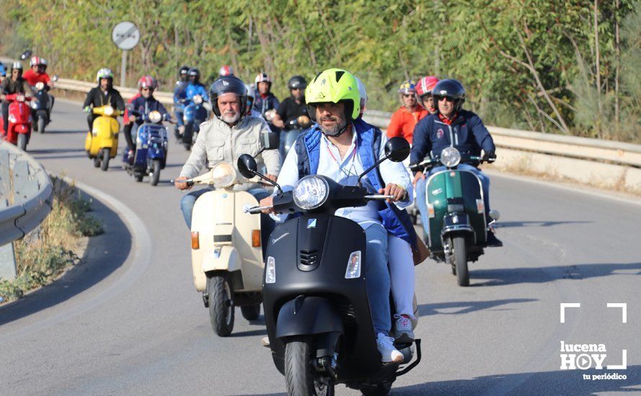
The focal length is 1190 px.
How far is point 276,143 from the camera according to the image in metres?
8.58

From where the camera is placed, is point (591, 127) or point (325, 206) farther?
point (591, 127)

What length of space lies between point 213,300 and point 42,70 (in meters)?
17.8

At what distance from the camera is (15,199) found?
1301 centimetres

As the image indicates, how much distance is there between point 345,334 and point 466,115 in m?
5.94

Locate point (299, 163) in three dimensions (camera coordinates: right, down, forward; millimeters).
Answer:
(-121, -198, 6773)

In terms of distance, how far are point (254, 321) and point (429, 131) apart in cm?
308

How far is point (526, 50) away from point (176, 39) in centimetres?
1958

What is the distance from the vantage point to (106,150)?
2158 centimetres

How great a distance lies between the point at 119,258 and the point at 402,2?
16.2 metres

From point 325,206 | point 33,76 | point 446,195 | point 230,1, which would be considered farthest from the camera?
point 230,1

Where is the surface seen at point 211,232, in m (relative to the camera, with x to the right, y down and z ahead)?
(-0.82, 0.26, 8.96)

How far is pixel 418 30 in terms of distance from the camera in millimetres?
27688

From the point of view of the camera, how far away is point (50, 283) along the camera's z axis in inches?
440

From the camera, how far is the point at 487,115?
24.7 m

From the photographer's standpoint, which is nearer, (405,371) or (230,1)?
(405,371)

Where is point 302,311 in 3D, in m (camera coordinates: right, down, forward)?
(-0.09, 0.54, 5.72)

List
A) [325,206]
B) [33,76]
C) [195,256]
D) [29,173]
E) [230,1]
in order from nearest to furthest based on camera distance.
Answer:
[325,206] → [195,256] → [29,173] → [33,76] → [230,1]

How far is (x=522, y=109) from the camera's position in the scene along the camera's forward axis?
24188mm

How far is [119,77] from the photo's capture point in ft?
142

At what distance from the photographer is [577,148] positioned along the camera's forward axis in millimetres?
19234

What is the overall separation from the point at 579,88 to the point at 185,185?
15.0 m
